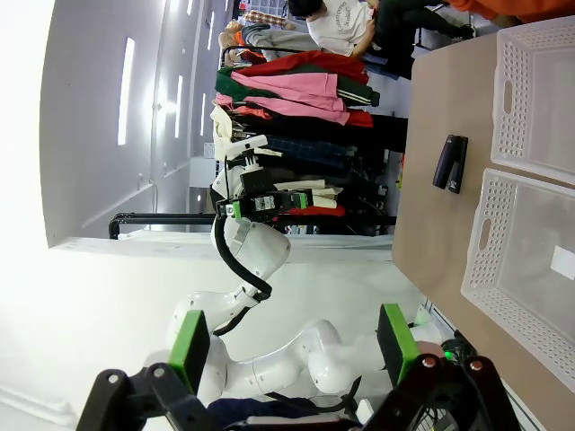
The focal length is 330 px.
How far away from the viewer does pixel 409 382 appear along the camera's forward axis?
3.40 inches

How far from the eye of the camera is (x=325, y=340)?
81.8cm

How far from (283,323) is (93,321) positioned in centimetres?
123.0

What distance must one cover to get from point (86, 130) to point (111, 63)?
73.6 centimetres

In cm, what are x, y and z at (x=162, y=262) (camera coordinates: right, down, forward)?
(-72.6, 24.3, 176.9)

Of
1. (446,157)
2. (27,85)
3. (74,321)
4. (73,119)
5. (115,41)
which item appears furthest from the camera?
(115,41)

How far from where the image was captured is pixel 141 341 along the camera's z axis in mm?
1830

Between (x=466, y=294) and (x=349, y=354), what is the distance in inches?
15.81

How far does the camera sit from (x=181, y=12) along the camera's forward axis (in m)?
3.86

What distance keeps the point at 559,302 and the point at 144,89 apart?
388.8 cm

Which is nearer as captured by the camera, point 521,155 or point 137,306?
point 521,155

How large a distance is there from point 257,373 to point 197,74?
5303 mm

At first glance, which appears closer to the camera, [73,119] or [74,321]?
[74,321]

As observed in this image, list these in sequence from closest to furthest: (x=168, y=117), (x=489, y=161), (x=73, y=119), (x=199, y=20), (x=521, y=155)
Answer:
(x=521, y=155), (x=489, y=161), (x=73, y=119), (x=168, y=117), (x=199, y=20)

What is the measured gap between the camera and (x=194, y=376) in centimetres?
11.0

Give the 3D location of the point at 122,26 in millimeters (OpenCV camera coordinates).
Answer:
(-1578, -1843, 2429)

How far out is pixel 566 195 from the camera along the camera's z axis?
337mm

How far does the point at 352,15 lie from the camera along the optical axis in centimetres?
169.2

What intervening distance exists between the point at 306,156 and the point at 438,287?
4.196 ft

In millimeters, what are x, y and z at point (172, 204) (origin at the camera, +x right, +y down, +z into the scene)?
(-1738, -242, 4695)

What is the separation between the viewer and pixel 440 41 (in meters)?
1.82

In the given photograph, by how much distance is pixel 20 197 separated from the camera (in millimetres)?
1558

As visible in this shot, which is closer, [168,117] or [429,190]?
[429,190]
